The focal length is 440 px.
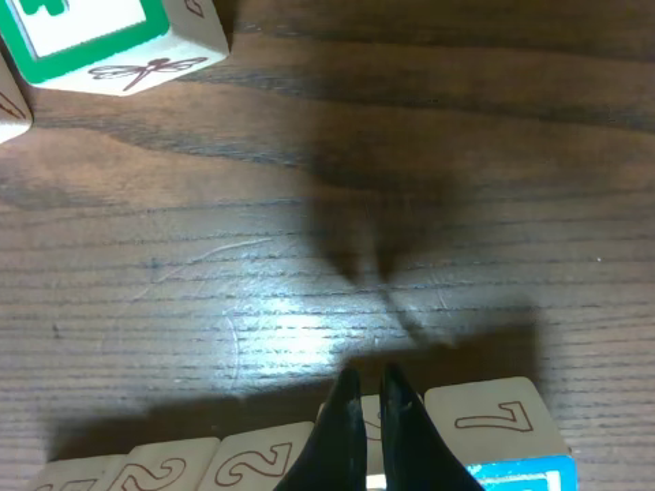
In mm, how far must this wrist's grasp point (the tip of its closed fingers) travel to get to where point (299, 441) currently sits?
40

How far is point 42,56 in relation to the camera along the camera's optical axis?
0.271ft

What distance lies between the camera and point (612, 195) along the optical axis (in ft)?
0.340

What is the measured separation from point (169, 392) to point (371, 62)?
109mm

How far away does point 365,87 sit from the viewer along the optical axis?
0.105 m

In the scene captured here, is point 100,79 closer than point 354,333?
Yes

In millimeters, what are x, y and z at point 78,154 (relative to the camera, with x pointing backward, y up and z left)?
(-119, 24, 64)

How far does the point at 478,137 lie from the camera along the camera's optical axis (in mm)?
105

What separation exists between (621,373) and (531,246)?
45 mm

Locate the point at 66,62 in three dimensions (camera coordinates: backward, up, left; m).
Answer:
(-0.083, 0.033, 0.047)

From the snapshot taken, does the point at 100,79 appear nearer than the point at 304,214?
Yes

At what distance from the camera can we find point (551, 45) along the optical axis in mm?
97

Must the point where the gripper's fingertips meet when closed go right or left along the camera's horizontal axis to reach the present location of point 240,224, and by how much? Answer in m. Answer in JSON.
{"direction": "left", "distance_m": 0.029}

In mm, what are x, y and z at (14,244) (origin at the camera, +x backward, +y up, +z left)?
(-129, 0, 87)

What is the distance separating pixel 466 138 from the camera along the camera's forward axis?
105mm

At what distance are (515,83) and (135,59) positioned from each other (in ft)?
0.268

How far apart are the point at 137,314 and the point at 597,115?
131 millimetres

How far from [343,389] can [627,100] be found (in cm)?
9.2

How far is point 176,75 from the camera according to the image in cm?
10.9

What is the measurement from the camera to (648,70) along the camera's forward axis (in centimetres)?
9.6

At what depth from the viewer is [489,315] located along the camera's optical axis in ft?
0.380

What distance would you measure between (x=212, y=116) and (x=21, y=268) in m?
0.072

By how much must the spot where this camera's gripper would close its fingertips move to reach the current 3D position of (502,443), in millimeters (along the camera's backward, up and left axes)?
(-3, -11, -33)

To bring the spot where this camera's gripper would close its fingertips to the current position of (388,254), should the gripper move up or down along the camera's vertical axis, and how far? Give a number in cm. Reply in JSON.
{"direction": "up", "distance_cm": 3.2}
